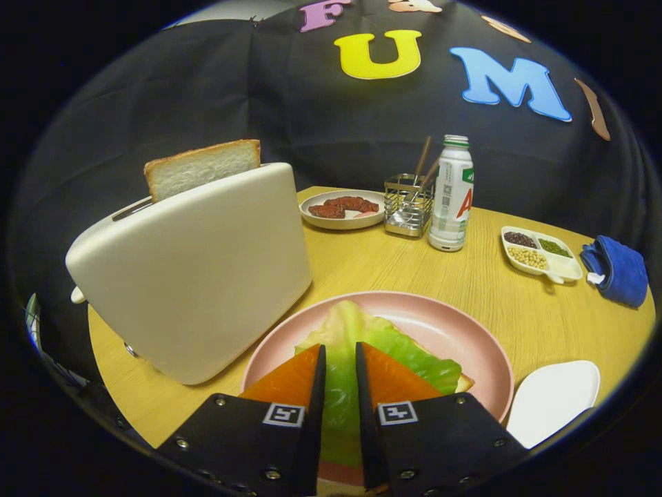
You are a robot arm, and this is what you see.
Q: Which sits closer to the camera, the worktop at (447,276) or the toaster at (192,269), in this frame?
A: The toaster.
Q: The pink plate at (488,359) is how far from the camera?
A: 128 mm.
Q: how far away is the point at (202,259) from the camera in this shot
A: 136 mm.
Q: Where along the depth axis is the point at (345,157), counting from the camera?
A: 671 mm.
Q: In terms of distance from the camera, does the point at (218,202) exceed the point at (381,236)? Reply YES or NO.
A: NO.
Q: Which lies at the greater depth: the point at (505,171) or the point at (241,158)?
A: The point at (505,171).
